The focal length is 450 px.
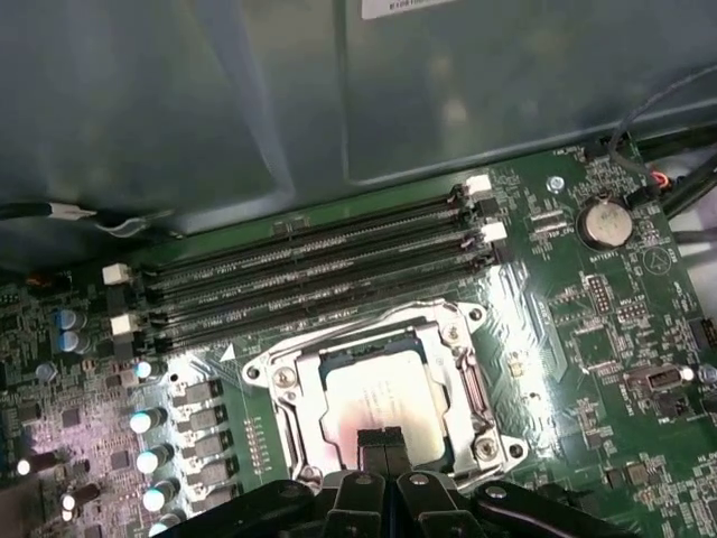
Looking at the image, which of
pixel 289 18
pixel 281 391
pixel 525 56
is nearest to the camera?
pixel 289 18

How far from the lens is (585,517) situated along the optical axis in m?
0.10

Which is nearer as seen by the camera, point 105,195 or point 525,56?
point 525,56

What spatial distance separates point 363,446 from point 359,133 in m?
0.10

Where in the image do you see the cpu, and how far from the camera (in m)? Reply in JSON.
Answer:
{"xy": [376, 406], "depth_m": 0.172}

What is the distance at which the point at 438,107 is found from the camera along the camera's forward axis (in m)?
0.14

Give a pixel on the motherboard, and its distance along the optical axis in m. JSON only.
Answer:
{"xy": [605, 325], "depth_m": 0.186}

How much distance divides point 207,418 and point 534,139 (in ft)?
0.58

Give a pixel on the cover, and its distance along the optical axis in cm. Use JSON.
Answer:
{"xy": [466, 336], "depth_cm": 17.9}

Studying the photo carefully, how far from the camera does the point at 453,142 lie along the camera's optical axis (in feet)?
0.56

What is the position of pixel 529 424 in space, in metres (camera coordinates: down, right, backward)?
(0.061, 0.070, -0.179)

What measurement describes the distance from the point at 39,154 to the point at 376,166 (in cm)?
11.0

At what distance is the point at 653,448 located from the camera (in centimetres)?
17.8

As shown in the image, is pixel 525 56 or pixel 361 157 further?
pixel 361 157

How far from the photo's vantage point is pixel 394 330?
0.18 m

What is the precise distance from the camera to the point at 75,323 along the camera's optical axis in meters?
0.18

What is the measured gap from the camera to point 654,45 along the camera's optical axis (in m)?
0.14

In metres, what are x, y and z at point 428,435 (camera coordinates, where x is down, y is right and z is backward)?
(0.062, 0.028, -0.170)

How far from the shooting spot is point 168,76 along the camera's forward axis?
0.326 ft

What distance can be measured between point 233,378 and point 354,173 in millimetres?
96
